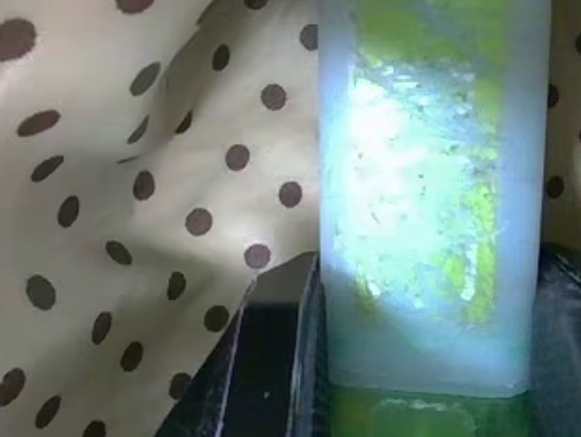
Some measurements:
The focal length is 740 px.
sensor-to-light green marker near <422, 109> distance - 8.1cm.
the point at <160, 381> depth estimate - 10.3cm.
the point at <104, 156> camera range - 9.3cm.
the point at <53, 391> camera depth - 9.4cm.
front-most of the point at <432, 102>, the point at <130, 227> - The point at <432, 102>.
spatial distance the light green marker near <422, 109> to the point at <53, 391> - 5.6cm.
